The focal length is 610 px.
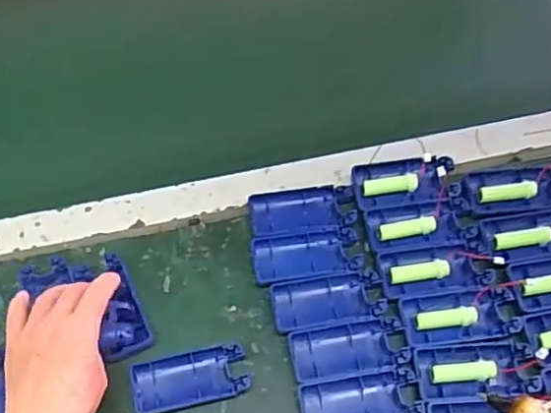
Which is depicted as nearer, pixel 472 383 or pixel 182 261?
pixel 472 383

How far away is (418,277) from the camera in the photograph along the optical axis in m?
0.526

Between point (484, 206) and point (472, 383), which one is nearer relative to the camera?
point (472, 383)

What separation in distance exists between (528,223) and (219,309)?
0.929 ft

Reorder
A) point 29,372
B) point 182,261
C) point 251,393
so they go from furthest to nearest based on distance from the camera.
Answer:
point 182,261 → point 251,393 → point 29,372

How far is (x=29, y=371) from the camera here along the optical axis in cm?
40.8

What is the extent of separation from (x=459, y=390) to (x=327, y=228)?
17.8cm

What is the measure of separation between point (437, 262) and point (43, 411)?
341 millimetres

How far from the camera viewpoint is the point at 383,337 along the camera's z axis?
504 mm

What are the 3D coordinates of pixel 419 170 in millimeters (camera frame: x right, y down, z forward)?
(131, -29, 585)

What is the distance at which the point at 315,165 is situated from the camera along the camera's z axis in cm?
59.4

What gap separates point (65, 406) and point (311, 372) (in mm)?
195

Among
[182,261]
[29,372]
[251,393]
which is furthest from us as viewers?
[182,261]

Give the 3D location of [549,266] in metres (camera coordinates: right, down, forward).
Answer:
(0.231, 0.055, 0.536)

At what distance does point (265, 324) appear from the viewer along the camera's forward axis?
51.2 centimetres

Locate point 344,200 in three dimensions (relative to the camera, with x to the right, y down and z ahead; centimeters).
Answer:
(6.2, -0.3, 57.0)

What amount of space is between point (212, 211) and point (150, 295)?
98 millimetres

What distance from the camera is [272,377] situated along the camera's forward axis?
48.9 centimetres

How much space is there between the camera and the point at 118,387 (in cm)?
47.5

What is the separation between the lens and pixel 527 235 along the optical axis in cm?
55.5

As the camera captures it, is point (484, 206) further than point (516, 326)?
Yes

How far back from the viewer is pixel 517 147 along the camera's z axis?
611mm

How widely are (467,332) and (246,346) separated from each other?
18.3cm
